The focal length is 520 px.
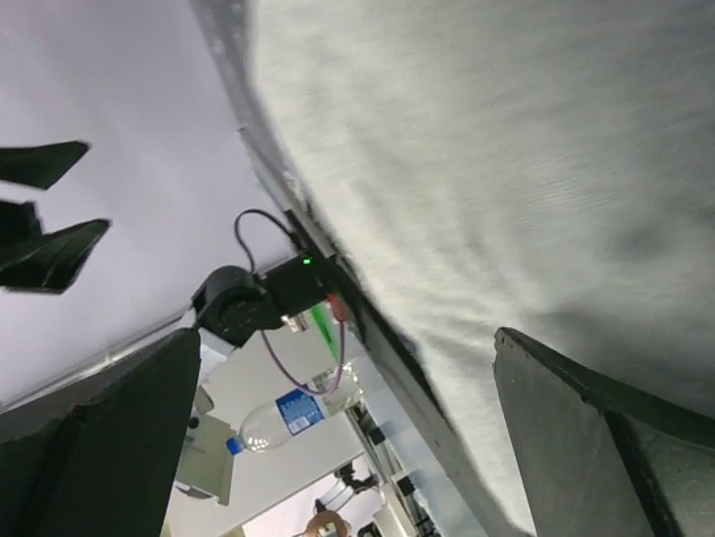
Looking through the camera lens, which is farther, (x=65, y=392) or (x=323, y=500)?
(x=323, y=500)

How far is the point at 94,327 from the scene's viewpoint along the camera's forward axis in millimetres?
894

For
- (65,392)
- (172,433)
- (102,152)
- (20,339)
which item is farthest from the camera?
(20,339)

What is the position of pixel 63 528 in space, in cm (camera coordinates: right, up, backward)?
(-4.3, -3.8, -7.4)

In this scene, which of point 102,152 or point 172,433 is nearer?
point 172,433

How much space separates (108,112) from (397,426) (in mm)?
584

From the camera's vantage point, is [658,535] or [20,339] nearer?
[658,535]

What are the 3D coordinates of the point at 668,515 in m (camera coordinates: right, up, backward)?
(0.039, -0.031, -0.065)

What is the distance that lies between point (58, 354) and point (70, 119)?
43.4 cm

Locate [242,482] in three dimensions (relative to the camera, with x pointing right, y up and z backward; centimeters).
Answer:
(-50.6, -93.5, -225.2)

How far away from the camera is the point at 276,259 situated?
98.7cm

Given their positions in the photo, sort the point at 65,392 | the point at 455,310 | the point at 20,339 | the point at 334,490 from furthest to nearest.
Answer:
the point at 334,490
the point at 20,339
the point at 455,310
the point at 65,392

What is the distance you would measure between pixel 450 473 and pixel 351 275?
207 millimetres

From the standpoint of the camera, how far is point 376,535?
3.680 ft

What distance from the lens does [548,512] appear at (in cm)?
10.6

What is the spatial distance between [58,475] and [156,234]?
2.703ft

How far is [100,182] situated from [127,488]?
2.462 ft

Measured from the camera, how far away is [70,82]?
0.65m

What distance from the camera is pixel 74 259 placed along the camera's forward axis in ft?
1.46

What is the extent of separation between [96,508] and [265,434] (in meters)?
0.88

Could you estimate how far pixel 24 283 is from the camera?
1.410ft

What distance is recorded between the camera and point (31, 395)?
0.92 m

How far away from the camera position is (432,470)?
2.020ft
